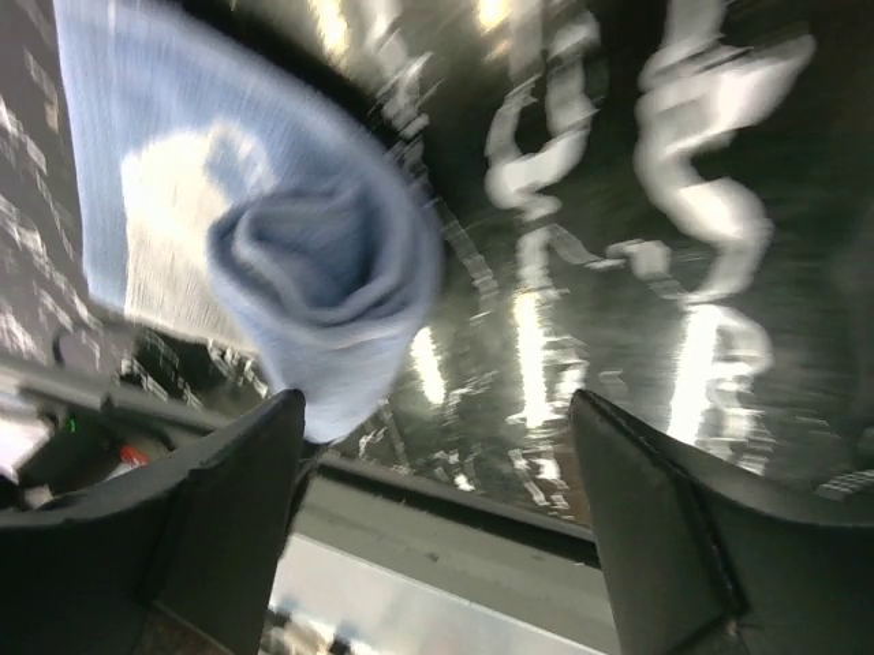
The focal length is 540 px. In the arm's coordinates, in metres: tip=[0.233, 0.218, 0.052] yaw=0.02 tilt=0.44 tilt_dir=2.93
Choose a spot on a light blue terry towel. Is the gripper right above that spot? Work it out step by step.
Light blue terry towel: at (250, 221)
Where the gripper would land: (492, 306)
Gap right in the image ≈ -0.053 m
Gap up in the image ≈ 0.044 m
Image right, in the arm's axes = (cos(yaw), sin(yaw)) = (cos(0.02), sin(0.02)) = (1.000, 0.020)
Image up, in the arm's axes = (-sin(yaw), cos(yaw)) = (-0.020, 1.000)
Move = gap right × image right + gap up × image up = -0.053 × (1.000, 0.020) + 0.044 × (-0.020, 1.000) = (-0.054, 0.043) m
New position = tip + move = (0.233, 0.218) + (-0.054, 0.043) = (0.179, 0.261) m
Distance to move = √((-0.054)² + 0.043²) = 0.069 m
Lined up (within 0.02 m)? 0.069 ≥ 0.02, so no
